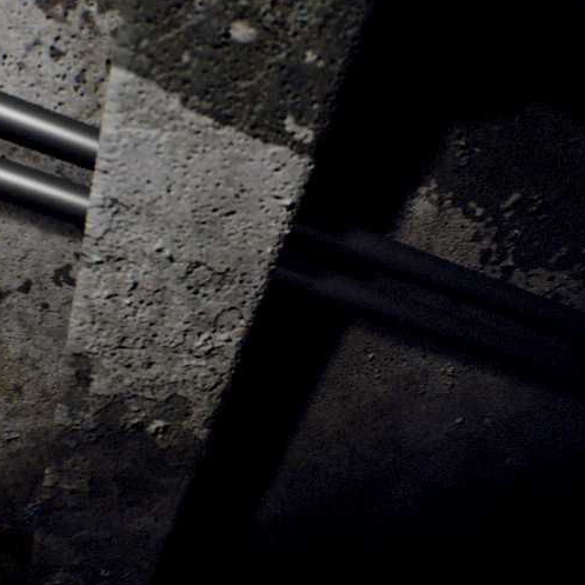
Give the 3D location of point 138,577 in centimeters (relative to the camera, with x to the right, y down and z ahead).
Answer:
(-35, 65, 89)

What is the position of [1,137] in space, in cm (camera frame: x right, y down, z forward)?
(-45, -24, 60)

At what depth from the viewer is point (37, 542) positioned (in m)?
0.81

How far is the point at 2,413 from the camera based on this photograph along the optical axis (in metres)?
0.94

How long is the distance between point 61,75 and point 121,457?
681 millimetres

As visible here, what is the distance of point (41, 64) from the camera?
0.63 metres

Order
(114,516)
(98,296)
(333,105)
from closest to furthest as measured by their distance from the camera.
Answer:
1. (333,105)
2. (98,296)
3. (114,516)

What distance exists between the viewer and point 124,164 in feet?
1.65

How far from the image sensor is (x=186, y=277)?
58cm

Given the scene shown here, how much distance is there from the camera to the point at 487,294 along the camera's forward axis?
721mm

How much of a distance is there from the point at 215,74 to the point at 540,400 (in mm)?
1105

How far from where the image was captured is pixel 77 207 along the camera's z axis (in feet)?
2.01

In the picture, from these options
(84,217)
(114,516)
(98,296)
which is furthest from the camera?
(114,516)

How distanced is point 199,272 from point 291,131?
0.24 metres

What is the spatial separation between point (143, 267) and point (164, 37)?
30 centimetres

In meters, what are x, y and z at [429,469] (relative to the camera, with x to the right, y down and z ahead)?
(0.41, 0.52, 1.10)

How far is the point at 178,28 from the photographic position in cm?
44

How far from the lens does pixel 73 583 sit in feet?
2.89

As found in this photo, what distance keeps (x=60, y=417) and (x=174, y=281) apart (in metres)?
0.34

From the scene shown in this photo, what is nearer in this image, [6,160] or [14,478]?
[6,160]

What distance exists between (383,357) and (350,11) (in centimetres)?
71

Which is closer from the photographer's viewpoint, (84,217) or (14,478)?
(84,217)

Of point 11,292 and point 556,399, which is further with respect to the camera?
point 556,399
